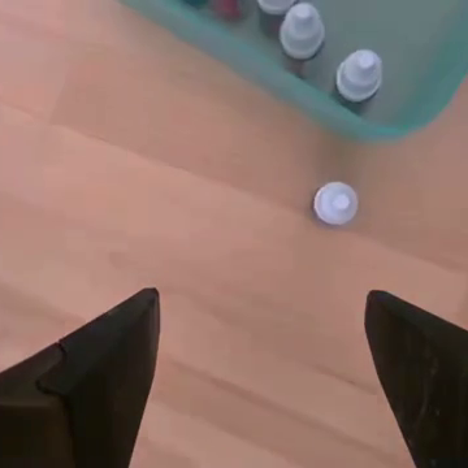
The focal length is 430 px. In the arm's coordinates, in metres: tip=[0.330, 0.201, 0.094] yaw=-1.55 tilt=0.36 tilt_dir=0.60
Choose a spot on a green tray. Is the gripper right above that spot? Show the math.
Green tray: at (427, 34)
Where the gripper would land: (297, 260)
Offset right in the picture ≈ 0.057 m
Offset up in the picture ≈ 0.106 m
Picture right, in the arm's axes = (cos(yaw), sin(yaw)) = (cos(-1.55), sin(-1.55)) = (0.021, -1.000)
Picture up, in the arm's axes = (-sin(yaw), cos(yaw)) = (1.000, 0.021)
Move = offset right × picture right + offset up × picture up = 0.057 × (0.021, -1.000) + 0.106 × (1.000, 0.021) = (0.107, -0.055) m
Target = tip + move = (0.330, 0.201) + (0.107, -0.055) = (0.437, 0.146) m
Length of the move = √(0.107² + (-0.055)²) = 0.120 m
Lined up (within 0.02 m)? 0.120 ≥ 0.02, so no
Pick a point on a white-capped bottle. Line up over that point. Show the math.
White-capped bottle: at (302, 26)
Where the gripper would land: (297, 260)
Offset right in the picture ≈ 0.003 m
Offset up in the picture ≈ 0.094 m
Picture right, in the arm's axes = (cos(yaw), sin(yaw)) = (cos(-1.55), sin(-1.55)) = (0.021, -1.000)
Picture up, in the arm's axes = (-sin(yaw), cos(yaw)) = (1.000, 0.021)
Move = offset right × picture right + offset up × picture up = 0.003 × (0.021, -1.000) + 0.094 × (1.000, 0.021) = (0.094, -0.001) m
Target = tip + move = (0.330, 0.201) + (0.094, -0.001) = (0.424, 0.200) m
Length of the move = √(0.094² + (-0.001)²) = 0.094 m
Lined up before the move (within 0.02 m)? 0.094 ≥ 0.02, so no
